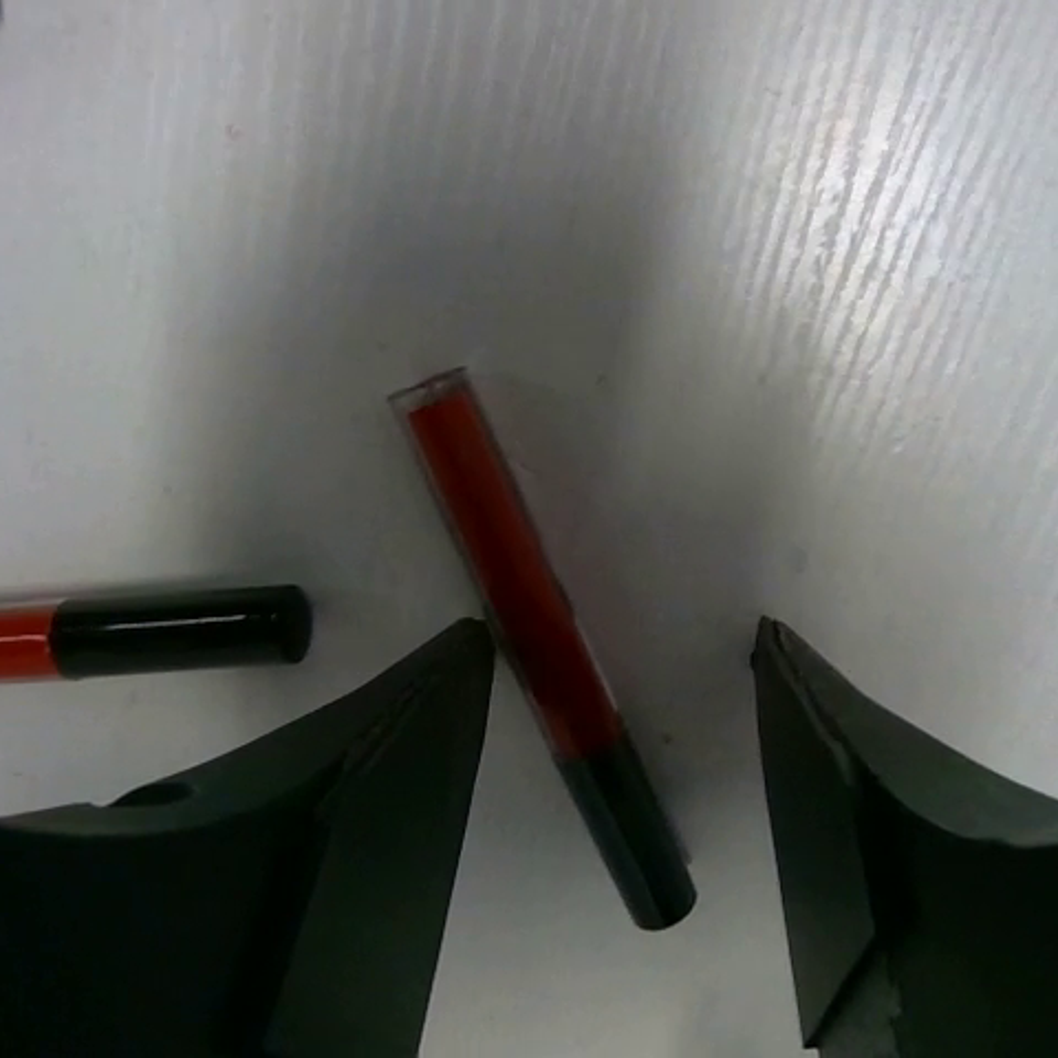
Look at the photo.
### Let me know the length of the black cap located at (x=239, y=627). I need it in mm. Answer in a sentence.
The real-world length of the black cap located at (x=239, y=627) comes to approximately 41 millimetres.

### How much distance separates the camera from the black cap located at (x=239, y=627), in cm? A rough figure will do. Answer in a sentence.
The black cap located at (x=239, y=627) has a depth from the camera of 14 centimetres.

